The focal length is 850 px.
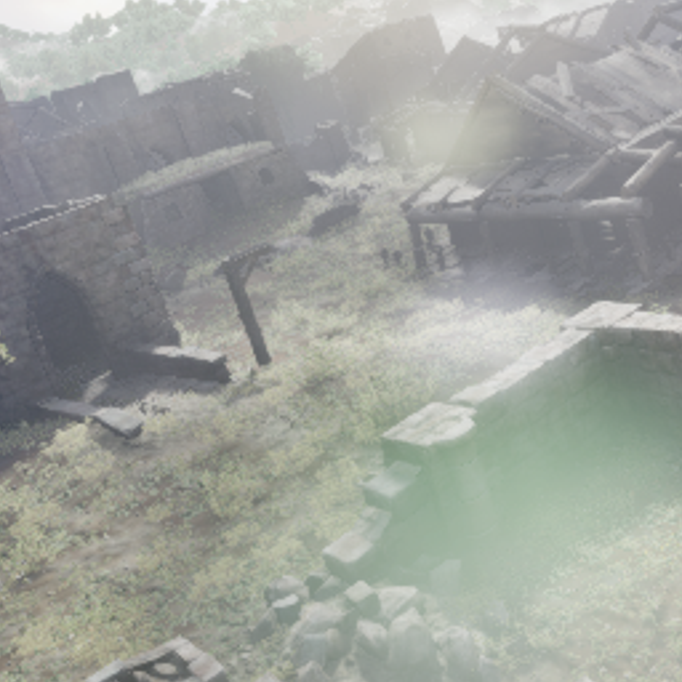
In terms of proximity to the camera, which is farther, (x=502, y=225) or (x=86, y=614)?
(x=502, y=225)

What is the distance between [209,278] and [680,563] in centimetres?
2745

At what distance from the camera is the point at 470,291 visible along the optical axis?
1119 inches

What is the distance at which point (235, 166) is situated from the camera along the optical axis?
4344 centimetres

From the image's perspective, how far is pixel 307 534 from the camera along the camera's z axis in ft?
53.7

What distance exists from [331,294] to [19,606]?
17.7 m

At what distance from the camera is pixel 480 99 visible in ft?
95.2

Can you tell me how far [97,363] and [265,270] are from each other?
8869mm

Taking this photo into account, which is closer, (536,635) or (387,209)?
(536,635)

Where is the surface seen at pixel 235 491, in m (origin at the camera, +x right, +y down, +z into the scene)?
(-1.99, 2.90, 18.25)

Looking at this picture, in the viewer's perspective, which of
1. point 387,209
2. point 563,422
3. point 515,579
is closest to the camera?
point 515,579

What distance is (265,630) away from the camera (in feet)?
44.8

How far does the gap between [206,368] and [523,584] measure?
13.0m

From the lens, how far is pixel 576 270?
26119 mm

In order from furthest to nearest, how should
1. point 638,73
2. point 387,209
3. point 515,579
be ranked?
1. point 387,209
2. point 638,73
3. point 515,579

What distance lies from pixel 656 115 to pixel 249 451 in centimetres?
1749

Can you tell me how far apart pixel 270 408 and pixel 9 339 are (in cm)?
878

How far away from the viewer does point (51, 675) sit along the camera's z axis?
1434cm

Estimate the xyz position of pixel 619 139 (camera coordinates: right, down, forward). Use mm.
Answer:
(8911, -6439, 25706)

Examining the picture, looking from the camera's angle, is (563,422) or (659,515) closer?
(659,515)

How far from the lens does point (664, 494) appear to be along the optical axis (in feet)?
47.5

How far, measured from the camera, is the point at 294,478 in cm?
1839

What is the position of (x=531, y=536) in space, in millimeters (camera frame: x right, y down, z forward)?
(3215, 3161, 14354)
